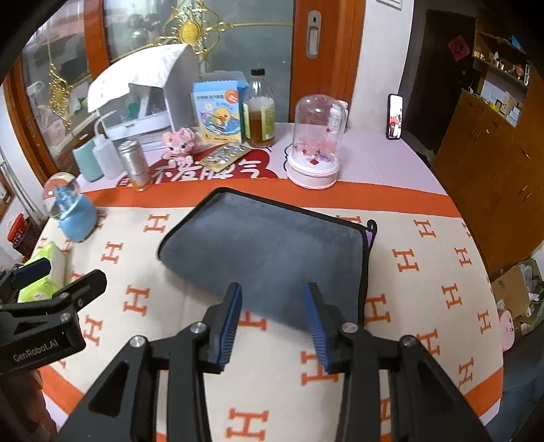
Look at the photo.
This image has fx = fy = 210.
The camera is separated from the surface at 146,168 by 37.8 cm.
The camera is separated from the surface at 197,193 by 38.7 cm.
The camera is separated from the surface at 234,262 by 28.5 cm.
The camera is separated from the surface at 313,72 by 47.2 cm.
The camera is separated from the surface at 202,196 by 38.3 cm.
